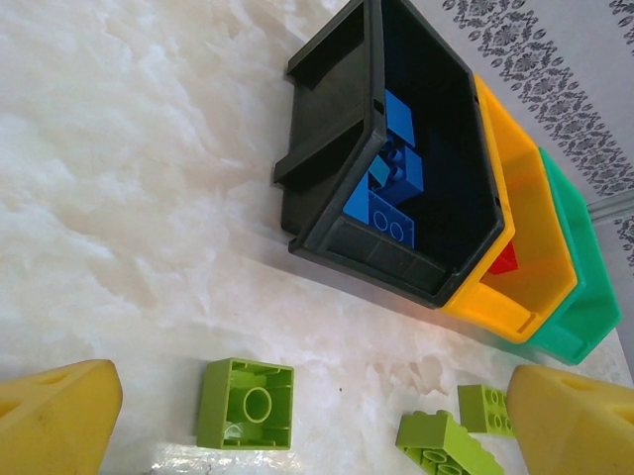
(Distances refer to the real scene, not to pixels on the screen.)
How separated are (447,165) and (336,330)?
0.464 ft

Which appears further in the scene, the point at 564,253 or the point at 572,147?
the point at 572,147

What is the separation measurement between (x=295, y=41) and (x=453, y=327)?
254mm

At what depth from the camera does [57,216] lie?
0.15m

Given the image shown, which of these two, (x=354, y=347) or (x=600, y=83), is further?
(x=600, y=83)

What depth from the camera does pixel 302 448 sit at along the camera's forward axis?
0.604 feet

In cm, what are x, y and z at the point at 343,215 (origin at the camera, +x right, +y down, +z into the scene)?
(1.6, -1.2, 18.7)

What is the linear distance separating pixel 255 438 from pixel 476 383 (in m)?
0.22

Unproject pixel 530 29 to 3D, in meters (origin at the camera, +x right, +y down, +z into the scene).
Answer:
(0.279, -0.269, 0.489)

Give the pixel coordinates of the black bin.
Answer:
(332, 119)

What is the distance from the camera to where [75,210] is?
15.1 cm

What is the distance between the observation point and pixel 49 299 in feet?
0.45

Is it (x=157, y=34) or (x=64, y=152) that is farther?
(x=157, y=34)

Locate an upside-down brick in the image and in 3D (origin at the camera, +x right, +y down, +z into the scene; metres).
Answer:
(249, 402), at (-0.025, 0.065, 0.157)

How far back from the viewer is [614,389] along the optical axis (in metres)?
0.08

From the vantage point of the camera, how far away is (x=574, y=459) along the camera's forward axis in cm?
7.2

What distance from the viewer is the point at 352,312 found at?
0.24 m

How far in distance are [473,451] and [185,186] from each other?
8.43 inches

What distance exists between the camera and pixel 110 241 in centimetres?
15.6
